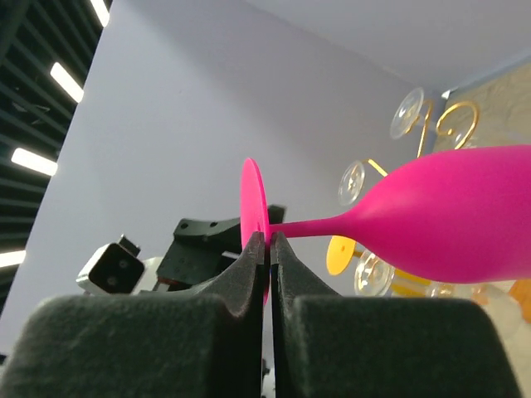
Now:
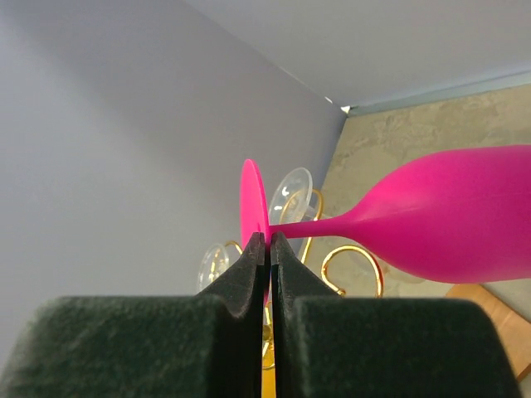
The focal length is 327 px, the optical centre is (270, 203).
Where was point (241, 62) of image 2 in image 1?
[347, 67]
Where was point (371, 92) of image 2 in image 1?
[468, 71]
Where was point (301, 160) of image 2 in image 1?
[407, 143]
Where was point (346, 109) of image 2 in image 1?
[446, 95]
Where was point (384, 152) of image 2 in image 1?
[488, 118]
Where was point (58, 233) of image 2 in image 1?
[220, 207]
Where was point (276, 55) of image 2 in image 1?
[376, 57]
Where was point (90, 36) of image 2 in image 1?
[238, 64]
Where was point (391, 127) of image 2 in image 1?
[492, 95]
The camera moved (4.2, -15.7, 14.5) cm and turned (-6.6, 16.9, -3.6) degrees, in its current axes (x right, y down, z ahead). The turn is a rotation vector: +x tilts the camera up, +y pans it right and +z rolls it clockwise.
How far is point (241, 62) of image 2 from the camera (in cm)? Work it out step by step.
Match in image 1: (347, 67)
Lens distortion: small
Corrected for the turn = (347, 67) rotated by (6.6, -16.9, 3.6) degrees = (260, 27)
Disparity in y = 27 - 62 = -35 px
Pixels from centre = 27 - 203 = -176 px
Depth = (focal length · move down - pixels from centre · move ahead) / disparity = (327 · (-15.7) - (-176) · 14.5) / (-35) = (-5133.9 - (-2552)) / (-35) = -2581.9 / (-35) = 73.8 cm
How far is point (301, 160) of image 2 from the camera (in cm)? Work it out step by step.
Match in image 1: (407, 143)
Lens distortion: small
Corrected for the turn = (407, 143) rotated by (6.6, -16.9, 3.6) degrees = (310, 114)
Disparity in y = 114 - 160 = -46 px
Pixels from centre = 114 - 203 = -89 px
Depth = (focal length · move down - pixels from centre · move ahead) / disparity = (327 · (-15.7) - (-89) · 14.5) / (-46) = (-5133.9 - (-1290.5)) / (-46) = -3843.4 / (-46) = 83.6 cm
